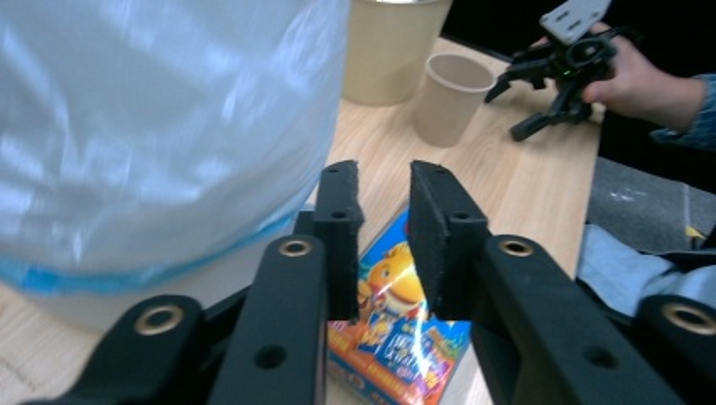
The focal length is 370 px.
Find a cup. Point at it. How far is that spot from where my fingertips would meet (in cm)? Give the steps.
Where the fingertips would meet: pixel (390, 209), depth ≈ 11.2 cm
Cup: pixel (438, 115), depth ≈ 38.8 cm
Ahead = object depth - fingertip depth = 38.8 - 11.2 = 27.6 cm
Right of the fingertips ≈ 7.5 cm
Down from the fingertips ≈ -9.4 cm
Total distance = sqrt(ahead^2 + right^2 + down^2) = sqrt(27.6^2 + 7.5^2 + (-9.4)^2) = 30.1 cm
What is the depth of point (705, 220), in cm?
139.4
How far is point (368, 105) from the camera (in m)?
0.455
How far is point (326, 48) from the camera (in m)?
0.129
